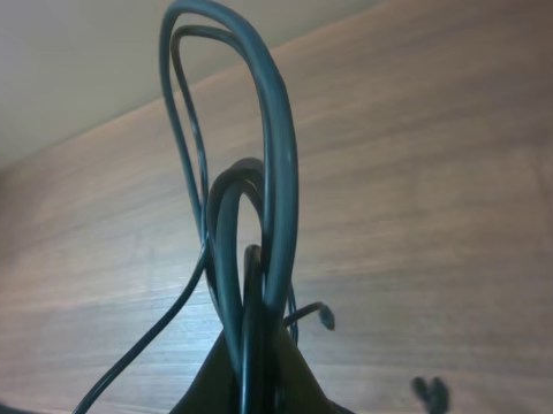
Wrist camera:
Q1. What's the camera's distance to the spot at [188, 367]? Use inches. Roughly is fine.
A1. 16 in.

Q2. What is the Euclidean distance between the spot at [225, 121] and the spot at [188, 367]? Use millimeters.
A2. 348 mm.

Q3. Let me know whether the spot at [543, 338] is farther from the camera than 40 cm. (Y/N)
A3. N.

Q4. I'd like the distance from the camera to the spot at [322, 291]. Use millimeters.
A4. 372 mm.

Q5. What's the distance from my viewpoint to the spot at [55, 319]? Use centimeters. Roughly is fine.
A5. 54 cm.

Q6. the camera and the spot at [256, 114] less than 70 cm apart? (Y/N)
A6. Y.

